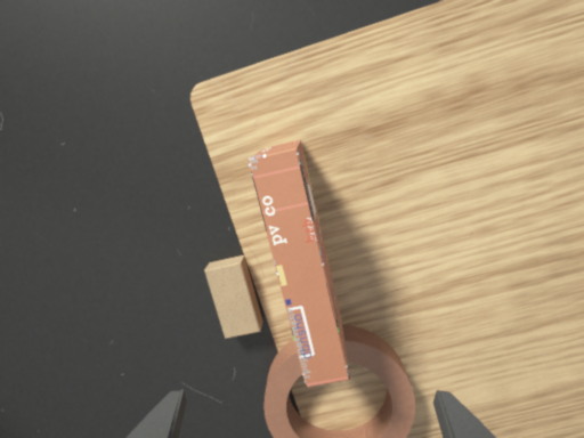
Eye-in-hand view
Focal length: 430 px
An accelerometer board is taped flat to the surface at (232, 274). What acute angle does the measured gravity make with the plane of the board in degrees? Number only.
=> 90
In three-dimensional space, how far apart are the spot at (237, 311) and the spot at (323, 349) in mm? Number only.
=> 87
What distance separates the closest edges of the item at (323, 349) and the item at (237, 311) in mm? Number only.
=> 32
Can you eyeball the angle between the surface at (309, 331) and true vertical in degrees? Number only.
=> 90
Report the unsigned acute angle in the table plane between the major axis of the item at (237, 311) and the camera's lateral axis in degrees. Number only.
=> 76
